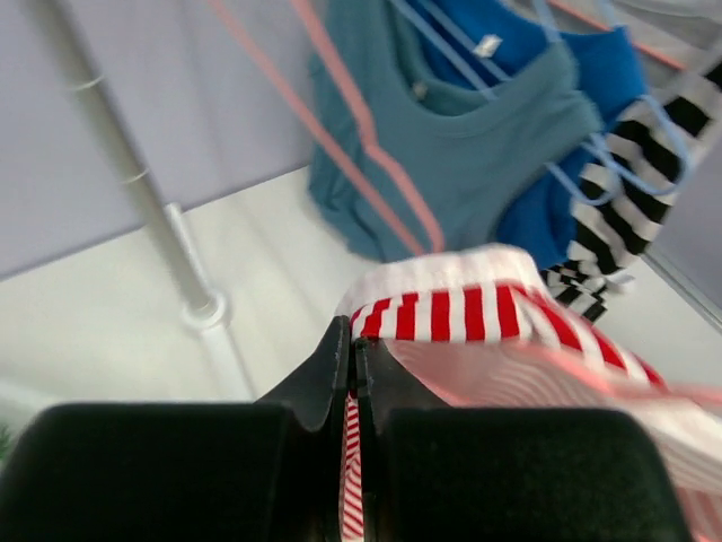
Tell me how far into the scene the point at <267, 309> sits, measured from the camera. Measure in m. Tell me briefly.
The point at <267, 309> is at a depth of 0.569m.
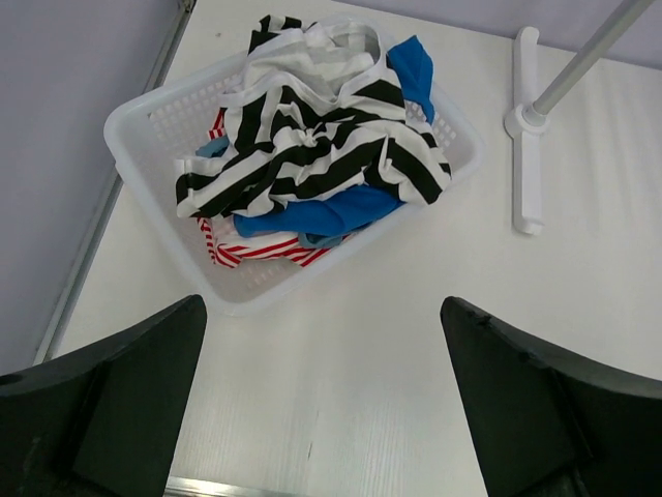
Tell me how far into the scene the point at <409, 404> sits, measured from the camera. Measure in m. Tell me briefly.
The point at <409, 404> is at a depth of 0.441m.
